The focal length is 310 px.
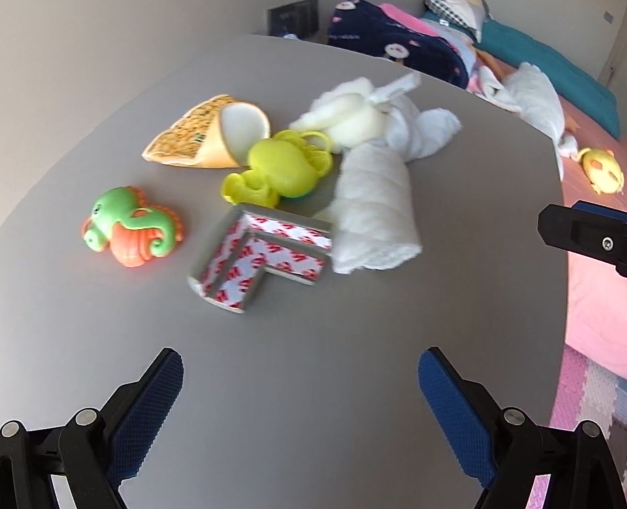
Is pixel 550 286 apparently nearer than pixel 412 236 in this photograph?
No

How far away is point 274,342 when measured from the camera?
16.0 centimetres

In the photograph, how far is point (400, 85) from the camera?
0.160m

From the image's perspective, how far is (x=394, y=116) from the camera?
0.659 ft

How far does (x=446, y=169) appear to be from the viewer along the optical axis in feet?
0.805

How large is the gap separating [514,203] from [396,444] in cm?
22.4

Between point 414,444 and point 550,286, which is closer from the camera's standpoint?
point 414,444

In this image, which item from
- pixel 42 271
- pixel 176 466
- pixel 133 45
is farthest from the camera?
pixel 133 45

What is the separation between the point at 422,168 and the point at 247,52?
1.030ft

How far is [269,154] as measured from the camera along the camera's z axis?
0.195 meters

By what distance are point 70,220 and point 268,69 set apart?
0.285 meters

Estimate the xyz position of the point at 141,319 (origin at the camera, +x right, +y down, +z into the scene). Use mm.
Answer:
(-102, 38, 160)

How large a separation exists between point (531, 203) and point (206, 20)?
466mm

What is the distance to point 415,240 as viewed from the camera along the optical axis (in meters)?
0.149

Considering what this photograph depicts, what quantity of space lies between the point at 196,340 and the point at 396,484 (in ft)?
0.436

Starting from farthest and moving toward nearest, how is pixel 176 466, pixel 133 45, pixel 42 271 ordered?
1. pixel 133 45
2. pixel 42 271
3. pixel 176 466

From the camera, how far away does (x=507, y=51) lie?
1201mm

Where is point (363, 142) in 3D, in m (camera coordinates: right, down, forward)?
(0.033, -0.076, 0.196)

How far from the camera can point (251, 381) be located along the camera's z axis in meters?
0.147

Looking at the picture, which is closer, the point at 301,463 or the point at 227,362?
the point at 301,463

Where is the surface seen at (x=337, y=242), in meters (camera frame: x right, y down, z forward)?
(0.013, -0.007, 0.164)

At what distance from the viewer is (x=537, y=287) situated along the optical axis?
18.9 cm

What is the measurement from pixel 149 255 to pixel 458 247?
20.6cm
